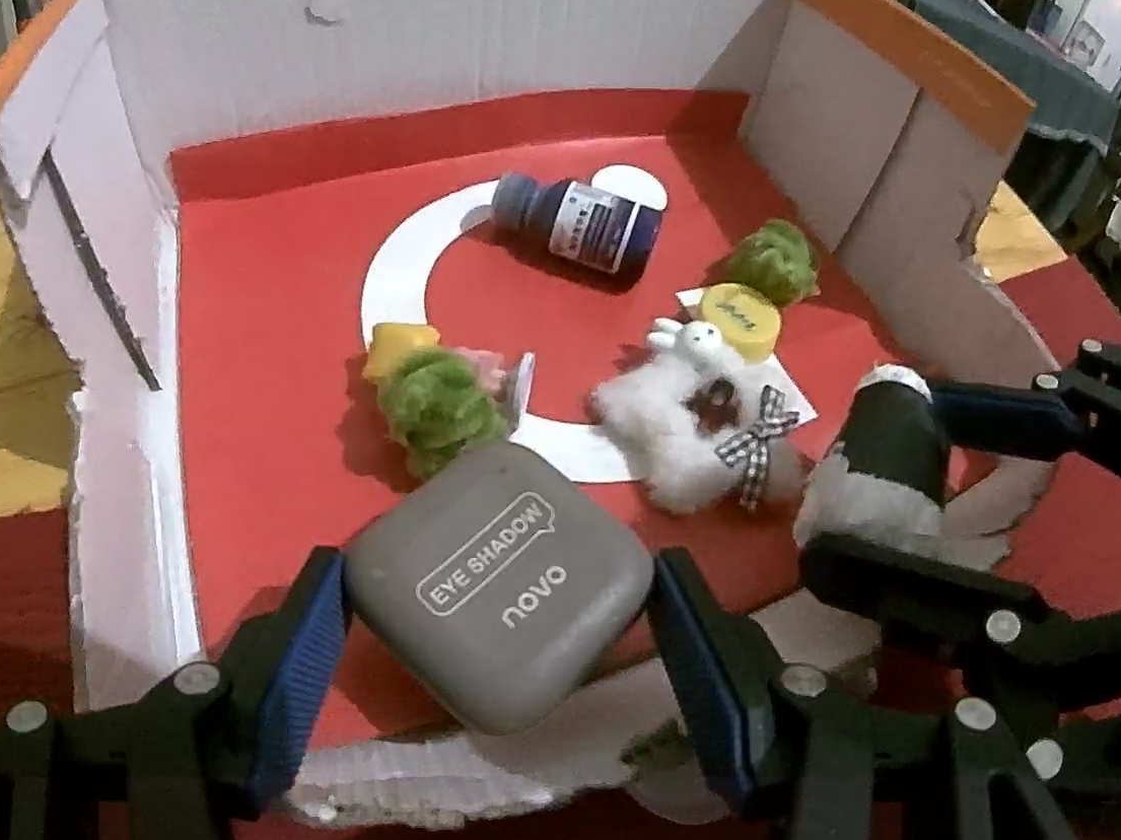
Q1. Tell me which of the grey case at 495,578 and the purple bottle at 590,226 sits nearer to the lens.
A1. Should be the grey case.

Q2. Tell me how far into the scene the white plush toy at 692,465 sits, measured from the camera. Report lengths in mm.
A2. Looks like 160mm.

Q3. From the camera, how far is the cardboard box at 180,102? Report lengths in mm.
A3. It's about 180mm away.

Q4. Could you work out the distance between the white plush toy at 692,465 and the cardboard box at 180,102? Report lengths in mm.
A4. roughly 205mm

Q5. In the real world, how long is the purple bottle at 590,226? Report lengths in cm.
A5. Looks like 5.7cm.

